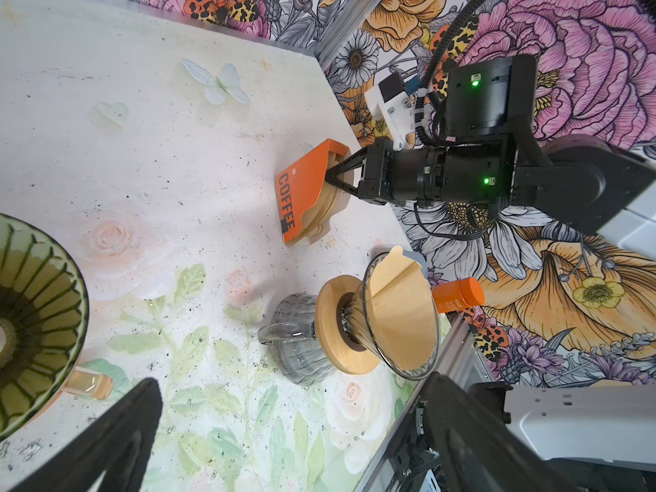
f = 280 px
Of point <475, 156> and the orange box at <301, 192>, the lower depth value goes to point <475, 156>.
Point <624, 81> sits 48.5 cm from the camera.
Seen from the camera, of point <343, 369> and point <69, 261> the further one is point <343, 369>.
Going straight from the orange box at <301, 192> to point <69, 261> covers 31.7 cm.
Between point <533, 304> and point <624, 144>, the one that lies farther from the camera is point <533, 304>.
